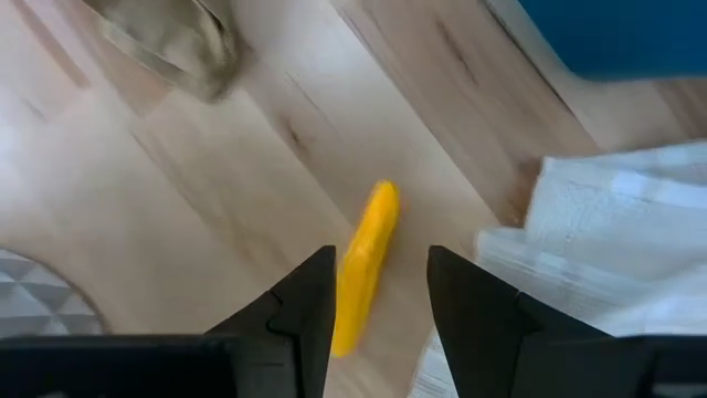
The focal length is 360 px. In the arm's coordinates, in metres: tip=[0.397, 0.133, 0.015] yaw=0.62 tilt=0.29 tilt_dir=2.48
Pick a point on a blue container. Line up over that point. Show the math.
Blue container: at (620, 39)
Spot straight below the gripper: (388, 252)
Error right in the picture ≈ 0.061 m
Error up in the picture ≈ 0.063 m
Picture right, in the arm's axes = (cos(yaw), sin(yaw)) = (cos(0.62), sin(0.62)) = (0.814, 0.581)
Picture up, in the arm's axes = (-sin(yaw), cos(yaw)) = (-0.581, 0.814)
Move = error right × picture right + error up × picture up = 0.061 × (0.814, 0.581) + 0.063 × (-0.581, 0.814) = (0.013, 0.087) m
New position = tip + move = (0.397, 0.133) + (0.013, 0.087) = (0.410, 0.220) m
Length of the move = √(0.013² + 0.087²) = 0.088 m
Lined up before the move (within 0.02 m)? 0.088 ≥ 0.02, so no
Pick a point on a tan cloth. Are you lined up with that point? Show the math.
Tan cloth: at (175, 33)
Spot straight below the gripper: (388, 252)
Error right in the picture ≈ -0.078 m
Error up in the picture ≈ 0.079 m
Picture right, in the arm's axes = (cos(yaw), sin(yaw)) = (cos(0.62), sin(0.62)) = (0.814, 0.581)
Picture up, in the arm's axes = (-sin(yaw), cos(yaw)) = (-0.581, 0.814)
Move = error right × picture right + error up × picture up = -0.078 × (0.814, 0.581) + 0.079 × (-0.581, 0.814) = (-0.109, 0.019) m
New position = tip + move = (0.397, 0.133) + (-0.109, 0.019) = (0.288, 0.152) m
Length of the move = √((-0.109)² + 0.019²) = 0.111 m
Lined up (within 0.02 m)? 0.111 ≥ 0.02, so no
